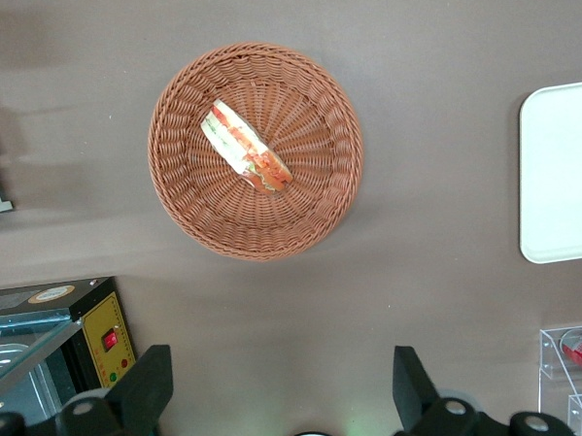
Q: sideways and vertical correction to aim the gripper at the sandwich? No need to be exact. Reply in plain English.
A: Slide 77 mm left and 104 mm up.
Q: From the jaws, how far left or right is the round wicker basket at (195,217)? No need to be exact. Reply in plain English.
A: It comes to 158 mm left.
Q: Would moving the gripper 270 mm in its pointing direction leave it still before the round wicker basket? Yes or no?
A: yes
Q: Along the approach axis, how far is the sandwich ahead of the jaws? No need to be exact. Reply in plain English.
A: About 361 mm.
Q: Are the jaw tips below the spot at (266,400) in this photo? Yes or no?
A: No.
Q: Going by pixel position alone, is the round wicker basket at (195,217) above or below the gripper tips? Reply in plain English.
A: In the picture, the round wicker basket at (195,217) is above the gripper tips.
